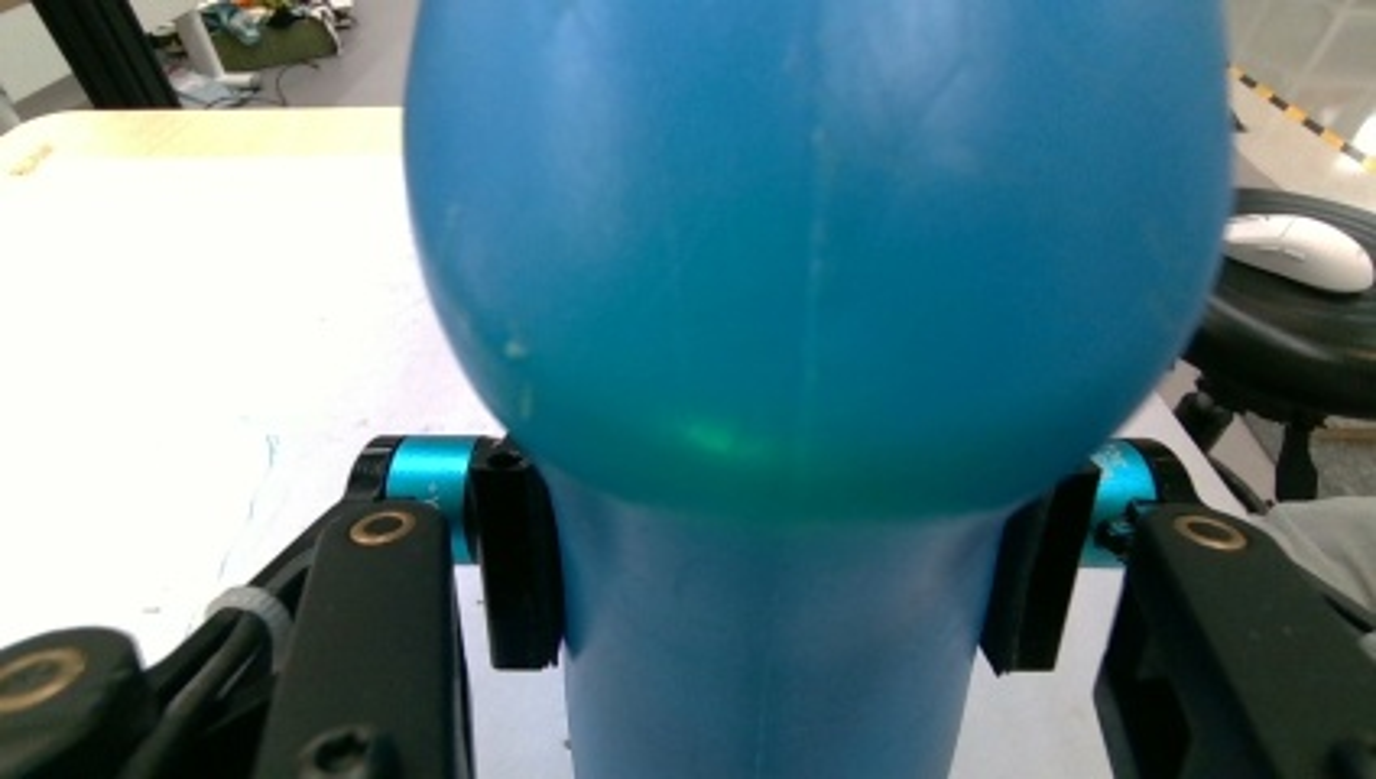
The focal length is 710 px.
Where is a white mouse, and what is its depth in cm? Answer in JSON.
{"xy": [1296, 251], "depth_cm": 56.5}
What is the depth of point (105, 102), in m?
0.988
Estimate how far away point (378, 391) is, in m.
0.247
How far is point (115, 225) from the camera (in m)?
0.327
